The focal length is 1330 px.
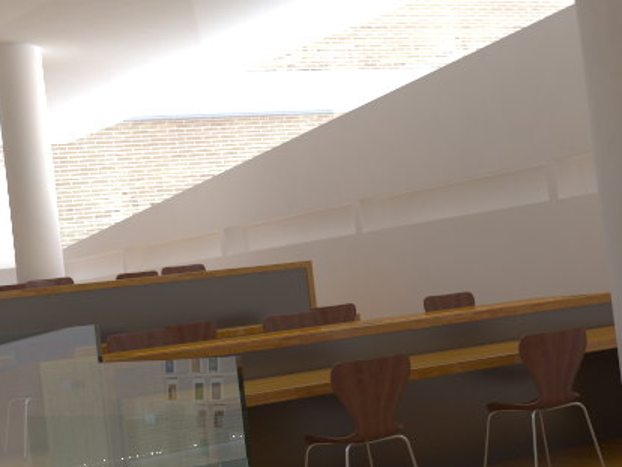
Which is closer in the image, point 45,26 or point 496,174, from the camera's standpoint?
point 496,174

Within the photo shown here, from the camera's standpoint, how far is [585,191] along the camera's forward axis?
8.80 m

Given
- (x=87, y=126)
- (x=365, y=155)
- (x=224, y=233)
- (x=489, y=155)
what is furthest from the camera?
(x=87, y=126)

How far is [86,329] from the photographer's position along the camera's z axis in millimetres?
5846

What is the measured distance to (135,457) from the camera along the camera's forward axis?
18.3ft

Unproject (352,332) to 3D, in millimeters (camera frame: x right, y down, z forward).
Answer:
(199, 483, 6510)

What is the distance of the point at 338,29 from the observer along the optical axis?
1080 cm

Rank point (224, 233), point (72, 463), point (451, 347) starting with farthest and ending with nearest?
point (224, 233) → point (451, 347) → point (72, 463)

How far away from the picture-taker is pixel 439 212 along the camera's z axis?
10063mm

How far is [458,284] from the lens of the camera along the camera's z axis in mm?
9592

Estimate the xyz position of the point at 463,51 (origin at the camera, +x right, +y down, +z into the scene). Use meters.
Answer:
(1.07, -1.28, 9.55)

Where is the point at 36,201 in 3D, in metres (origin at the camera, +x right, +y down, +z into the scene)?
(-2.42, -0.28, 11.63)

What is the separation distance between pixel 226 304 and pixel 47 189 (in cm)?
303

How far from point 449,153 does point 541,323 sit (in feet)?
8.56

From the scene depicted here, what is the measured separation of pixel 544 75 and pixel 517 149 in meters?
0.54

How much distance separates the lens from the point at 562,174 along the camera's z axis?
8.74 m

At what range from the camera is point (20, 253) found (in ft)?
38.2

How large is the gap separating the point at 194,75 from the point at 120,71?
0.72 m

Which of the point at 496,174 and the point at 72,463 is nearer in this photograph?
the point at 72,463

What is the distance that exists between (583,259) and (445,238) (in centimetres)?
136

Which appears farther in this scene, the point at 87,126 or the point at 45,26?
the point at 87,126

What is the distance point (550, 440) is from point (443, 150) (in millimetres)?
3069

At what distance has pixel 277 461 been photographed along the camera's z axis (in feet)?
20.2
